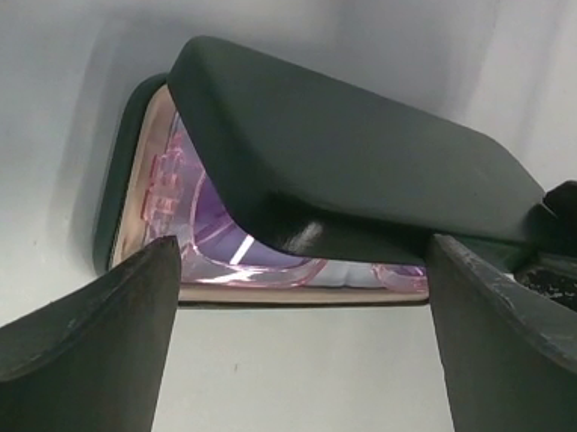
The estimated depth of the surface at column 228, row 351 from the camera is 22.0 centimeters.
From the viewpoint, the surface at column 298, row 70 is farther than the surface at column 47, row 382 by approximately 10.6 centimeters.
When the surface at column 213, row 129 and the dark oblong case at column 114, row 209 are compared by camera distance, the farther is the dark oblong case at column 114, row 209.
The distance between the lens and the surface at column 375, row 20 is 22.2 centimeters.
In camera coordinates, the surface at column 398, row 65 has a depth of 23.7 centimeters.
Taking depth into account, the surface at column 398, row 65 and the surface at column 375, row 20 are 2.3 centimeters apart.
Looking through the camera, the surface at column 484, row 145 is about 24.1 centimeters away.
